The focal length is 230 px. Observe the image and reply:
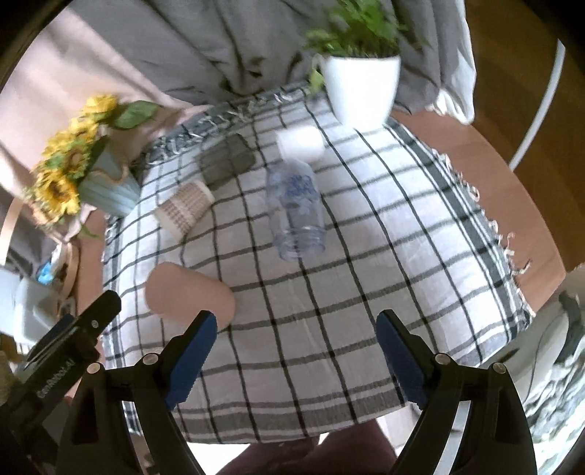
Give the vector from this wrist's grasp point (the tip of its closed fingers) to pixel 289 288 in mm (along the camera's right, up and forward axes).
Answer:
(-10, -10, 150)

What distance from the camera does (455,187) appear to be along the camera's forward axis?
0.282 metres

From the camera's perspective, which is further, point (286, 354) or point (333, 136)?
point (333, 136)

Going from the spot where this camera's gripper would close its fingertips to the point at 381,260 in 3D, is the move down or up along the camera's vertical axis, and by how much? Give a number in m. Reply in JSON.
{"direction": "up", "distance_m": 0.025}

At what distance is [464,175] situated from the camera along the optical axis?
0.297 metres

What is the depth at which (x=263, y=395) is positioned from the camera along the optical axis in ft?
0.758

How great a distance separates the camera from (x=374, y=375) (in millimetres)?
218

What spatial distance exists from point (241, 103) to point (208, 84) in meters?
0.092

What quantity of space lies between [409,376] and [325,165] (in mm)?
335

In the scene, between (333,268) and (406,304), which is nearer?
(406,304)

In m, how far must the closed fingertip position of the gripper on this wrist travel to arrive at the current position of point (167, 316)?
0.142

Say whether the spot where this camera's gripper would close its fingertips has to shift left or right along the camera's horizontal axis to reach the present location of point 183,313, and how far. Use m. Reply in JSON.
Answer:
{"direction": "left", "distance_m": 0.114}

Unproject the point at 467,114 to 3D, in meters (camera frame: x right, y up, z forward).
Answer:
(0.389, 0.311, 0.328)

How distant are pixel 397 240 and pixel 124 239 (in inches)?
20.16

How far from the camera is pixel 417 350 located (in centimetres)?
7.2

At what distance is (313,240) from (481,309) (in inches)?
9.56

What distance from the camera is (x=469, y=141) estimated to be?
1.066 feet

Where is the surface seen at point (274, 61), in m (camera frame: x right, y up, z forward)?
(-0.043, 0.370, 0.324)

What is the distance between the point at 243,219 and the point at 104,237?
0.411m

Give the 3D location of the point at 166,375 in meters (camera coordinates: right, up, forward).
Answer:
(-0.046, -0.044, 0.061)

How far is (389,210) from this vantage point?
293 millimetres

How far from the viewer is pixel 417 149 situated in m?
0.322

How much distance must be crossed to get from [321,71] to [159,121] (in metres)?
0.389

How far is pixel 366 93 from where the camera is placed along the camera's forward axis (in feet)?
0.937

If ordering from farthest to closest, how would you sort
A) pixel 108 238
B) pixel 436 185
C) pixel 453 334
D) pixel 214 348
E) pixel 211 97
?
pixel 211 97 > pixel 108 238 > pixel 436 185 > pixel 214 348 > pixel 453 334

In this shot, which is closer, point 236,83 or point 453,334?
point 453,334

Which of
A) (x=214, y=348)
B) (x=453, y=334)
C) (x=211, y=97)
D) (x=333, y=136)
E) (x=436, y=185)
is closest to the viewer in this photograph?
(x=453, y=334)
